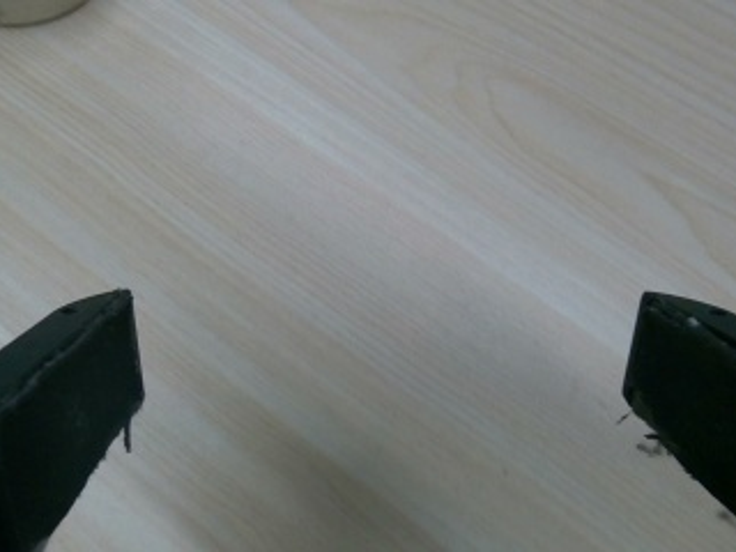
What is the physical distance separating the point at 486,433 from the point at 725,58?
0.627 ft

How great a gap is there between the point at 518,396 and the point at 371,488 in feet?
0.172

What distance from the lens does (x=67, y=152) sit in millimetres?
164

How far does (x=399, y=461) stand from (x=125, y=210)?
0.117 meters

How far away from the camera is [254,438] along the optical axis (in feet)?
0.460

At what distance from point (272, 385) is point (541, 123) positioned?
0.138 m

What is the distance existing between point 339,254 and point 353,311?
0.066 ft

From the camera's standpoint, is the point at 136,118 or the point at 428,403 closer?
the point at 428,403

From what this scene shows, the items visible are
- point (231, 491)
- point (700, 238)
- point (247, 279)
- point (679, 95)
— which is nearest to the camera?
point (231, 491)

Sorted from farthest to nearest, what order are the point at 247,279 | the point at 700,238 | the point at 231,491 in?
the point at 700,238, the point at 247,279, the point at 231,491

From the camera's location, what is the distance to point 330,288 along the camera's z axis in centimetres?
15.9

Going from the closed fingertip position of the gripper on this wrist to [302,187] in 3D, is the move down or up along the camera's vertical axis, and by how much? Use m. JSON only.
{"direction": "up", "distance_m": 0.039}

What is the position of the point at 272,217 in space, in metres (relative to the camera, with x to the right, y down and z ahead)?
(-0.032, -0.020, 0.165)

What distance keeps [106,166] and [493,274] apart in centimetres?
13.5

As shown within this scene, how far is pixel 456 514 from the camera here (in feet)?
0.460

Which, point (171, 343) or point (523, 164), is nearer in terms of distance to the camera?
point (171, 343)

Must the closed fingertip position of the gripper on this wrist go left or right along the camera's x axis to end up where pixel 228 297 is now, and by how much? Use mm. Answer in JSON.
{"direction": "left", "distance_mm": 45}

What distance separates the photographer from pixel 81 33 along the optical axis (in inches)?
7.18

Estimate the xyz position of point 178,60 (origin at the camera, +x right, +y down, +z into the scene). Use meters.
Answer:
(-0.071, -0.081, 0.183)

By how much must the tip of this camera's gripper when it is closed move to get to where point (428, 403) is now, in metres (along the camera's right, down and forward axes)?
(0.016, 0.029, 0.037)

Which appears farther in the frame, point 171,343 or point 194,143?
point 194,143

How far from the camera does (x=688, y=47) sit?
0.713 ft

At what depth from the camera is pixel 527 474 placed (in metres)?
0.147

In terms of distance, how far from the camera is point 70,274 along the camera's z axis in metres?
0.149

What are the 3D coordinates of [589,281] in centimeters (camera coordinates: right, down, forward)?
(7.4, 0.2, 17.2)

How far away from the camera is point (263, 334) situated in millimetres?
151

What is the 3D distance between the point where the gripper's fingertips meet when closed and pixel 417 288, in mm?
52
